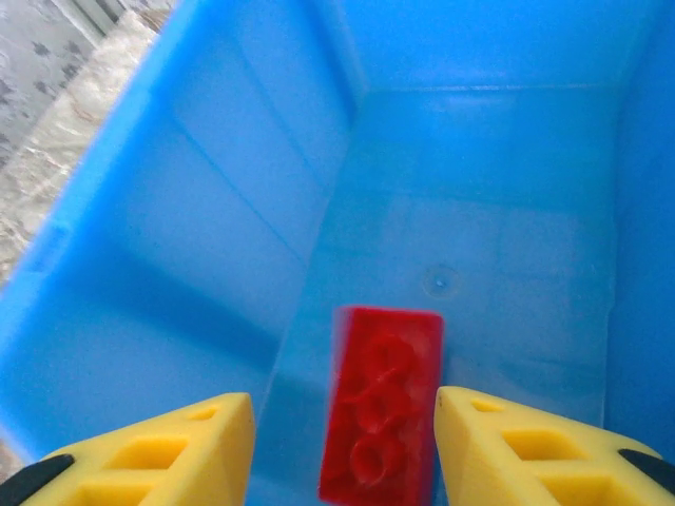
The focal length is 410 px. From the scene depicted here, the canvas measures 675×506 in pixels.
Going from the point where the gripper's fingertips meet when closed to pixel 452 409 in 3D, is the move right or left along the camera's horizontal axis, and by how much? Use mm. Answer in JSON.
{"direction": "right", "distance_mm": 21}

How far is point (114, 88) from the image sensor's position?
1.089 feet

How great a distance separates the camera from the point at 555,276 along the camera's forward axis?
162mm

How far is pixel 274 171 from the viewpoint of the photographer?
162 millimetres

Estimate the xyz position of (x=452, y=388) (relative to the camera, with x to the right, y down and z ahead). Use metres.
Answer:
(0.025, 0.029, 0.088)

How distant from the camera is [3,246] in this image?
0.932 ft

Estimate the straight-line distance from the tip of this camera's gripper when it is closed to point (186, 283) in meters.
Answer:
0.063

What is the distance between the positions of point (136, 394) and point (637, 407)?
0.139 m

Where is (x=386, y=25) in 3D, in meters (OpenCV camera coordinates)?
(0.023, -0.109, 0.196)

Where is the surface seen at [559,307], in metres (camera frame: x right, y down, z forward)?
(0.085, 0.021, 0.157)

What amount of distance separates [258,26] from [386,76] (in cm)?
9.6

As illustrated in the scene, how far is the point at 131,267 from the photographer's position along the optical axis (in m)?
0.106

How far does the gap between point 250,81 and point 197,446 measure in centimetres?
11.9

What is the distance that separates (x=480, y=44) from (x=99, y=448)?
8.16 inches

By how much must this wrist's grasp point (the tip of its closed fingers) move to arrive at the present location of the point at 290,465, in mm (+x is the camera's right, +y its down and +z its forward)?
(-20, 48, 68)

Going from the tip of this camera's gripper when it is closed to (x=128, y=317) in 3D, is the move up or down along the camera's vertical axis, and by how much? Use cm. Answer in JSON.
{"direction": "up", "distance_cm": 1.9}

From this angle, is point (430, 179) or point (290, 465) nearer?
point (290, 465)

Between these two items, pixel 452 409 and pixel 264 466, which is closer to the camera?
pixel 452 409

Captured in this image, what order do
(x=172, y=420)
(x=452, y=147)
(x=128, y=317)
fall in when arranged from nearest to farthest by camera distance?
1. (x=172, y=420)
2. (x=128, y=317)
3. (x=452, y=147)

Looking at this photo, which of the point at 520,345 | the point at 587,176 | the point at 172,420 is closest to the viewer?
the point at 172,420

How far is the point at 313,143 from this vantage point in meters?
0.189

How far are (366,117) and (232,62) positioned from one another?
107mm

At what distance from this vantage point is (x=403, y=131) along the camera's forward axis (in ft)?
0.711

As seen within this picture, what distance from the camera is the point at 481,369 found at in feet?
0.512

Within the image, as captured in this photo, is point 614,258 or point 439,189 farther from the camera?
point 439,189

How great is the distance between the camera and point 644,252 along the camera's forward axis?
0.424ft

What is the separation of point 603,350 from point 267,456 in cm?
13.4
